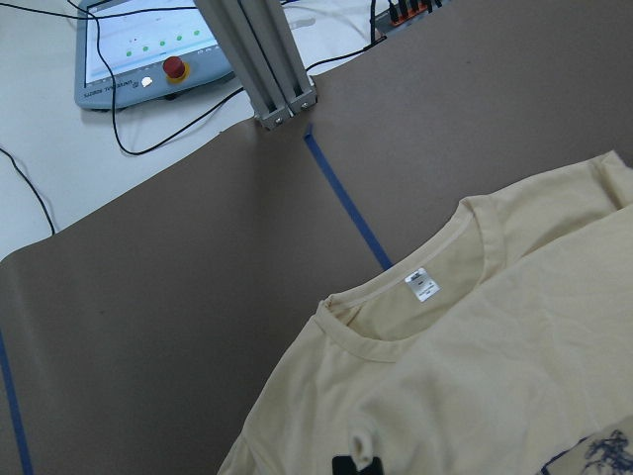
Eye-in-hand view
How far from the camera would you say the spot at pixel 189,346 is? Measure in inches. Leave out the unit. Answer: 17
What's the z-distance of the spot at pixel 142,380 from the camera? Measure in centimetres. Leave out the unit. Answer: 44
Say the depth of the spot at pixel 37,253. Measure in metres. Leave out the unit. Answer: 0.52
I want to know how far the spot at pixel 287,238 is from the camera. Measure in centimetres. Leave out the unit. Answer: 46
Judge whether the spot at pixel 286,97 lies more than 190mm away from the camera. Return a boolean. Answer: True
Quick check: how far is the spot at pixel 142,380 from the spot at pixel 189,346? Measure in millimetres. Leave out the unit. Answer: 55
